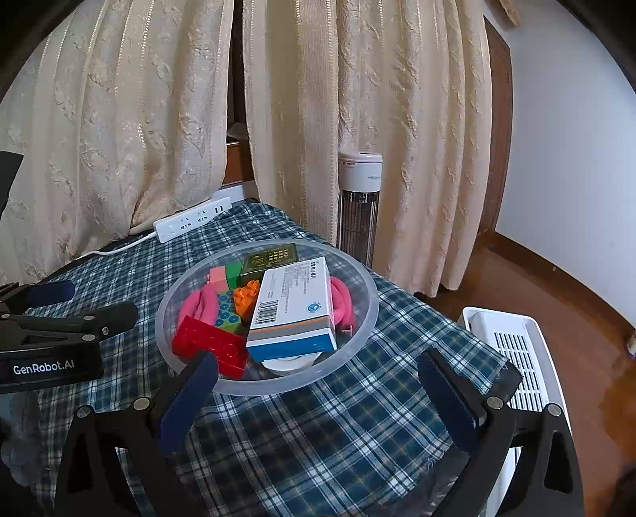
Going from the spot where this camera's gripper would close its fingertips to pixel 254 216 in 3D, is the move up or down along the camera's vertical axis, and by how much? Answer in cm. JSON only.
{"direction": "up", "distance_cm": 17.3}

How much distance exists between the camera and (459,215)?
1.08 m

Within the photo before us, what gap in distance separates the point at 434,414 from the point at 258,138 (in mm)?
621

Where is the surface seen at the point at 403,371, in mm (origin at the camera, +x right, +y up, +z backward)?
(70, -77, -189)

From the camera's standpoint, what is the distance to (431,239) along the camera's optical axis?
1.09m

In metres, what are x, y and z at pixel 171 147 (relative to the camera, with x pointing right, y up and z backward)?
(-0.336, 0.301, -0.423)

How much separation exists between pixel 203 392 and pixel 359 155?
598 millimetres

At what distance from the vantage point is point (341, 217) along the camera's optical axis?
0.64 m

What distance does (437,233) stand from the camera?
1.07 m

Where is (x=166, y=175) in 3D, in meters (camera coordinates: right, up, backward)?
(-0.356, 0.242, -0.452)

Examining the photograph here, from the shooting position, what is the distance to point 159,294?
0.28m

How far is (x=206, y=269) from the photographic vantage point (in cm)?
28.6

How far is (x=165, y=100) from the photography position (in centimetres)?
35.2

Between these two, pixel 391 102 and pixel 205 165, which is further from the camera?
pixel 391 102

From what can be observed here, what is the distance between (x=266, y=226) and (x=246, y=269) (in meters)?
0.21

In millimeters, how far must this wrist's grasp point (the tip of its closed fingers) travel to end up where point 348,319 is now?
92

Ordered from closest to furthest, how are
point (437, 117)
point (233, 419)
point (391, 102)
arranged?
point (233, 419), point (391, 102), point (437, 117)

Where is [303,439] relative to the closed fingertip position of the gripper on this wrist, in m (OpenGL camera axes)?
(-0.012, -0.074, -0.016)

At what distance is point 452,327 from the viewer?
0.23 m

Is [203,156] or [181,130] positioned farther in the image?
[203,156]

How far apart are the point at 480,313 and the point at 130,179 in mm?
778

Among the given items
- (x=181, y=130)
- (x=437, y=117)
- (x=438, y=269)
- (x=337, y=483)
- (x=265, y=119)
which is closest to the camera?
(x=337, y=483)

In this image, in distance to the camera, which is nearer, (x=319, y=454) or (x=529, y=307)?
(x=319, y=454)

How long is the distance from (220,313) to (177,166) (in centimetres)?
33.3

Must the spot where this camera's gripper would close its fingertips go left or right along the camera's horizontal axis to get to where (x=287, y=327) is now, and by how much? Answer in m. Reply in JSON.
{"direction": "left", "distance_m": 0.024}

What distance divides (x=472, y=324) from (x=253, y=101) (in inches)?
27.05

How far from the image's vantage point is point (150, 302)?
269mm
